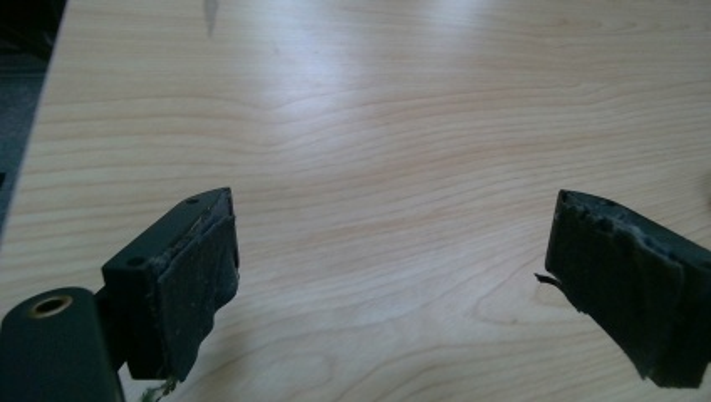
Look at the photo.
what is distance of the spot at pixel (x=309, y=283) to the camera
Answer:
~12.4 centimetres
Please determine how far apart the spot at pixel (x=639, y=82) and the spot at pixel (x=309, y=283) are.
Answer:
~30.2 centimetres
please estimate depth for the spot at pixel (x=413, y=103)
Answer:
~20.1 centimetres
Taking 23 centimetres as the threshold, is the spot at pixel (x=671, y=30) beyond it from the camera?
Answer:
yes
